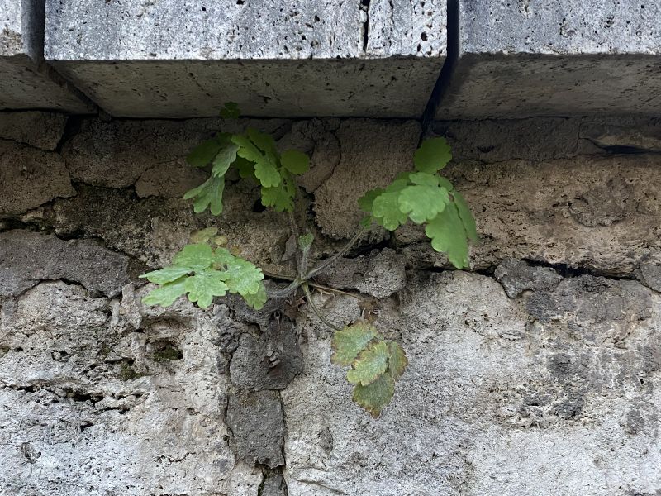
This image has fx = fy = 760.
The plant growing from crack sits 64 cm from the camera.
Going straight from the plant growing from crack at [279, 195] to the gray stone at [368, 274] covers 11 cm.
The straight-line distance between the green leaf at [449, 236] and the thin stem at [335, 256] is 13 cm.
